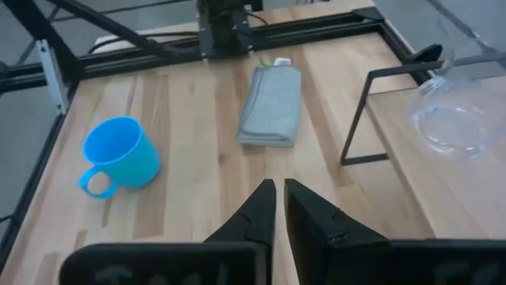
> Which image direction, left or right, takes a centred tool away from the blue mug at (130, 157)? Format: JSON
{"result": "right"}
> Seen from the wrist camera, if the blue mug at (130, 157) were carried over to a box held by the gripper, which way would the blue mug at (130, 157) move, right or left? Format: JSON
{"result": "right"}
